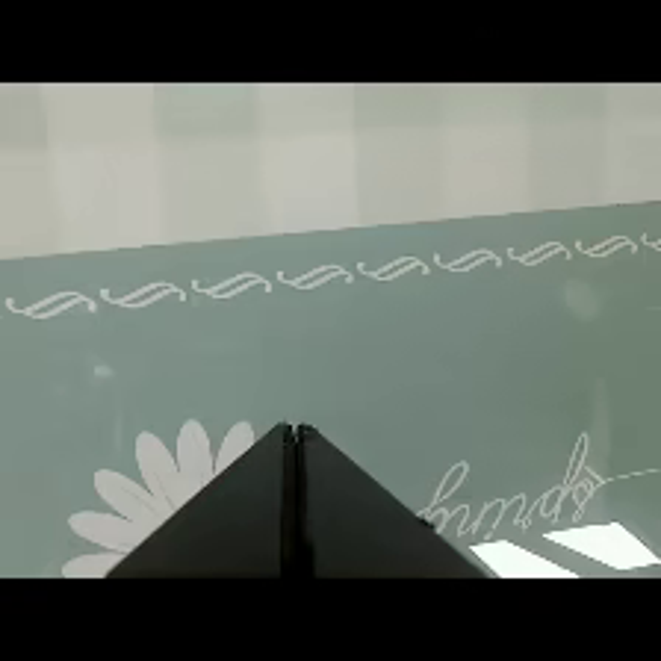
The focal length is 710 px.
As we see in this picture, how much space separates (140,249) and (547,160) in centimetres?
18.1

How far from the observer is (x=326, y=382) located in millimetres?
305

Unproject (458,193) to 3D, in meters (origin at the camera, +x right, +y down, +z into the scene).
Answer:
(0.065, -0.064, 0.306)

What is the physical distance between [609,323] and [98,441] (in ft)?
0.781

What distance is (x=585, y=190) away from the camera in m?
0.321

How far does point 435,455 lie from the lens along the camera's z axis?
1.066 ft

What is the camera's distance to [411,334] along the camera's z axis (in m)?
0.312

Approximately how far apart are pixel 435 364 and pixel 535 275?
62 millimetres

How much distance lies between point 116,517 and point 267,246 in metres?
0.127

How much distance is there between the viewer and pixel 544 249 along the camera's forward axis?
0.321m

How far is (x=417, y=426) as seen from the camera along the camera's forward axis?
32.0 centimetres

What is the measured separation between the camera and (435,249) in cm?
30.8

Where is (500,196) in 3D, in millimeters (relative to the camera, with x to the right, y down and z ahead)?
(84, -64, 311)

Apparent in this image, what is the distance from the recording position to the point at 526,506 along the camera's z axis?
342 millimetres

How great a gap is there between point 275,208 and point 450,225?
0.254 feet

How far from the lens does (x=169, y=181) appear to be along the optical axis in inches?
10.80

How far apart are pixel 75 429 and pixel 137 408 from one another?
2.5 cm

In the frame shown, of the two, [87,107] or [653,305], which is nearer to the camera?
[87,107]

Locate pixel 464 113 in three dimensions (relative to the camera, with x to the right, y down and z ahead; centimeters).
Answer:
(6.7, -9.7, 30.0)
